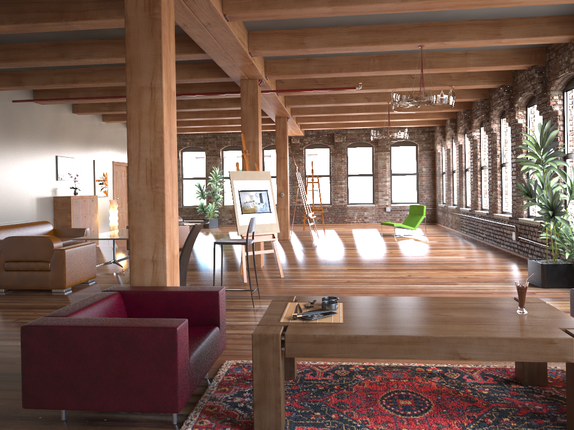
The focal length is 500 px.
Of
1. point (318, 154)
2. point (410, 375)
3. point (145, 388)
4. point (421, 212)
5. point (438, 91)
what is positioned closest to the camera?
point (145, 388)

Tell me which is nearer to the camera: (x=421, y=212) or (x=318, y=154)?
(x=421, y=212)

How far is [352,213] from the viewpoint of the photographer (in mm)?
17084

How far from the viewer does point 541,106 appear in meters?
7.76

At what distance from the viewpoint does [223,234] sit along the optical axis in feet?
47.1

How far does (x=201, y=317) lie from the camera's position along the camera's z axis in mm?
3435

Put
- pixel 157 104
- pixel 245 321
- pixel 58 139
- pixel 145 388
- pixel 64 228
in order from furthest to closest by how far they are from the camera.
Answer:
pixel 58 139
pixel 64 228
pixel 245 321
pixel 157 104
pixel 145 388

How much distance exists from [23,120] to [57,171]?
4.83 feet

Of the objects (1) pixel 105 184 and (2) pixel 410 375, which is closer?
(2) pixel 410 375

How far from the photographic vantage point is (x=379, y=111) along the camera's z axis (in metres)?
12.2

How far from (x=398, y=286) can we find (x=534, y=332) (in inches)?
156

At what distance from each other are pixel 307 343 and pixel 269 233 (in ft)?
15.4

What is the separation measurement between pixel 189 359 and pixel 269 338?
1.71ft

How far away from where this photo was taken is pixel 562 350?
94.7 inches

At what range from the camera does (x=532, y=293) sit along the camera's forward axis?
5873 mm

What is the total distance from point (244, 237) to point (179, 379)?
4.48 metres

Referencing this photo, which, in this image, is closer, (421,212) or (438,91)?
(438,91)

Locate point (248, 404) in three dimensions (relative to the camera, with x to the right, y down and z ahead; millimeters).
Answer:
(-228, 1262, 2946)

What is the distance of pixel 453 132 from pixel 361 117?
2507 millimetres

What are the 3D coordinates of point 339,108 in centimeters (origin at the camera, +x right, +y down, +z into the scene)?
(130, -207, 1229)

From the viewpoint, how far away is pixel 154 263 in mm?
3705

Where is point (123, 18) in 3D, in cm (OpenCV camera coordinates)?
(-173, -183, 525)

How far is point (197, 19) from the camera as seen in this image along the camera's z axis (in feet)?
17.1
